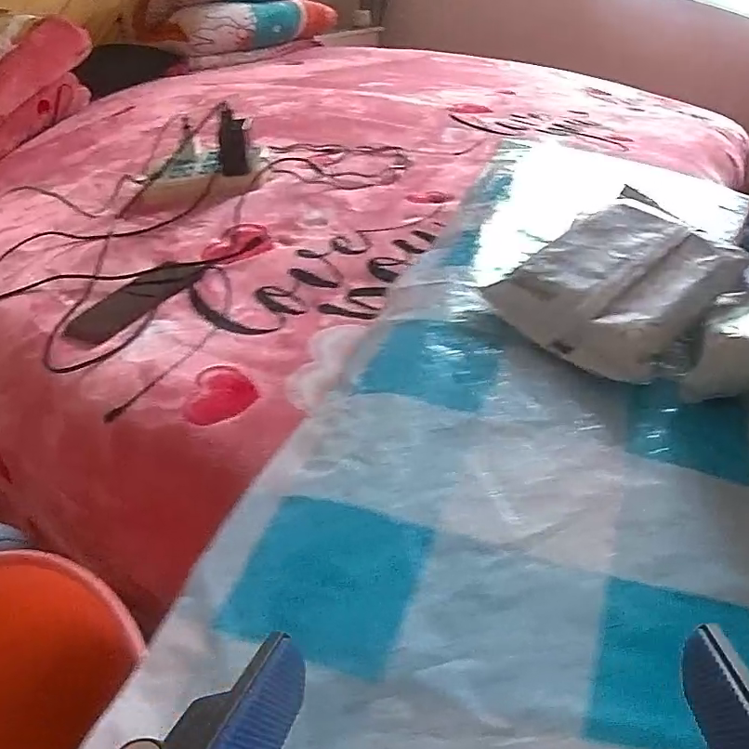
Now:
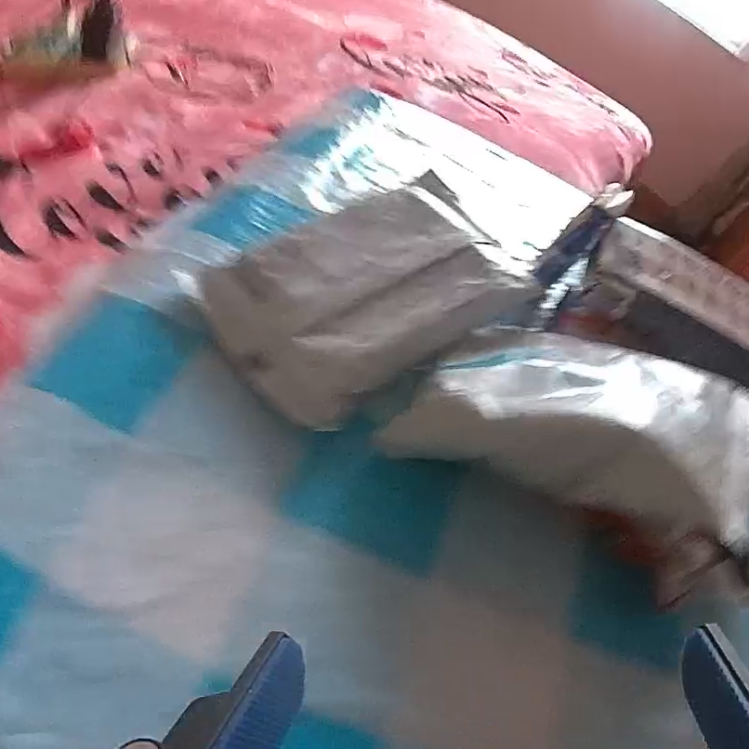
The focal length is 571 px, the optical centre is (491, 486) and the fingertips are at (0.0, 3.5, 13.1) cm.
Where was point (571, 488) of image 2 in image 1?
out of view
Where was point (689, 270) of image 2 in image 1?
out of view
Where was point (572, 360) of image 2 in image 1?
out of view
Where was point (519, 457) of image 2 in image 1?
out of view
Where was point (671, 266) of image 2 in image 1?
out of view
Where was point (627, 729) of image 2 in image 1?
out of view
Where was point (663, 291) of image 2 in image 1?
out of view
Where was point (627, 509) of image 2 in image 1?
out of view
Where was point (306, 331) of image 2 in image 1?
[599, 314]
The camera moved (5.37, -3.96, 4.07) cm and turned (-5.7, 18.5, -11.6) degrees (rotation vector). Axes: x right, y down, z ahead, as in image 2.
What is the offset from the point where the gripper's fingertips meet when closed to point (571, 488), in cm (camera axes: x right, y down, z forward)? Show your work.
Match in image 1: out of view, so can't triangulate
Depth ≈ 19.6 cm
Right of the camera = (x - centre x) * depth / focal length = (571 - 491) * 19.6 / 571 = 2.7 cm
Down from the camera = (y - centre y) * depth / focal length = (488 - 486) * 19.6 / 571 = 0.1 cm
From the fingertips = (right, down, depth) - fingertips = (2.7, 0.1, 19.6) - (0.0, 3.5, 13.1) = (2.7, -3.4, 6.5) cm
Would closing now pinch that exact spot? no
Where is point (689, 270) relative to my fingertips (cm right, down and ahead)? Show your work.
Match in image 1: out of view, so can't triangulate
Depth ≈ 27.0 cm
Right of the camera ≈ 10.3 cm
Down from the camera ≈ -11.3 cm
From the fingertips = (right, down, depth) - fingertips = (10.3, -11.3, 27.0) - (0.0, 3.5, 13.1) = (10.3, -14.8, 13.9) cm
Would closing now pinch that exact spot? no
